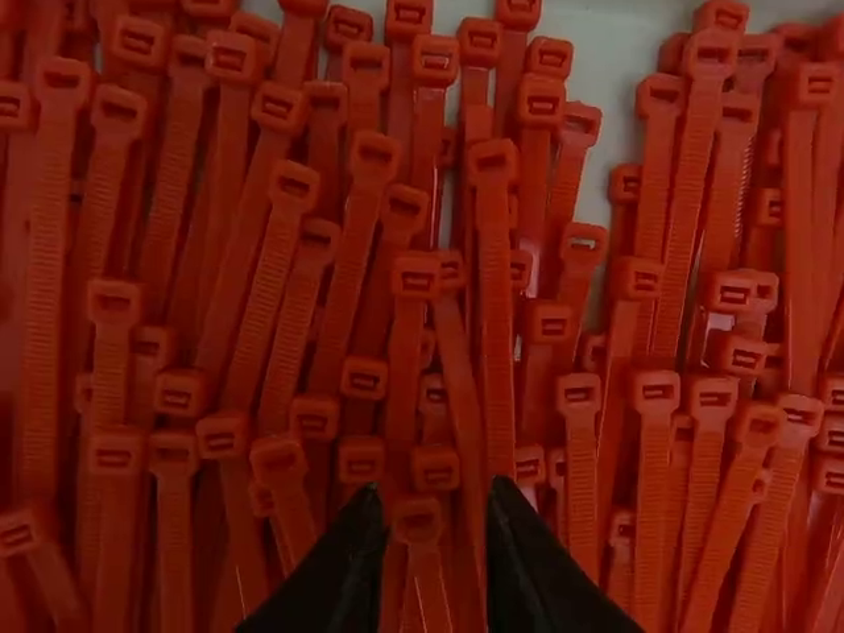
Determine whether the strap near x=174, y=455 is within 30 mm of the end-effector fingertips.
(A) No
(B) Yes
(A)
